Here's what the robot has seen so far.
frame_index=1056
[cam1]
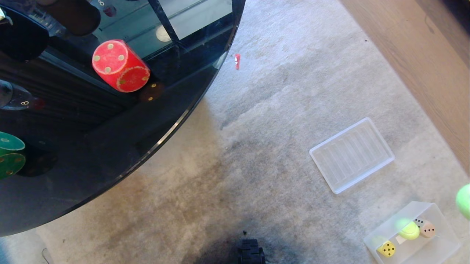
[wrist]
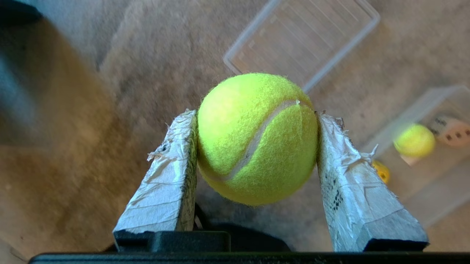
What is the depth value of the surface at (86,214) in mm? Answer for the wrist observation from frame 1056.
752 mm
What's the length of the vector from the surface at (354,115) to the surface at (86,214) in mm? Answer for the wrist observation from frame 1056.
832 mm
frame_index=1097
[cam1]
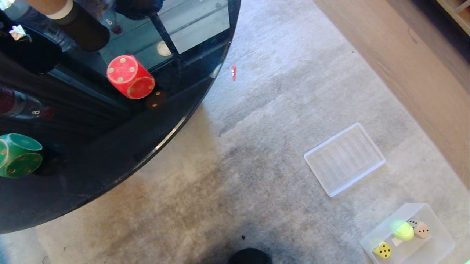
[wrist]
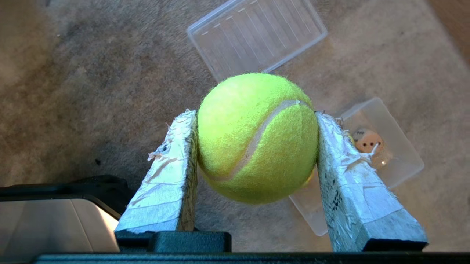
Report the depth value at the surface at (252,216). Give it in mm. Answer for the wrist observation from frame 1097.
568 mm
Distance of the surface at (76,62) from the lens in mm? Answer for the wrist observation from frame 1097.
556 mm
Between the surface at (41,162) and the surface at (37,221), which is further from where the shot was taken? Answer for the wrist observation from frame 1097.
the surface at (41,162)
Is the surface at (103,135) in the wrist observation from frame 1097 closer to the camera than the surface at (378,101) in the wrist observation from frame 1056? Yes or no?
no
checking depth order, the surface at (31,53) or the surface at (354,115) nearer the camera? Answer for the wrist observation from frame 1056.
the surface at (354,115)
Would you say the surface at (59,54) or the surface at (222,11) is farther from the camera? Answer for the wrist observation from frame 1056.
the surface at (59,54)
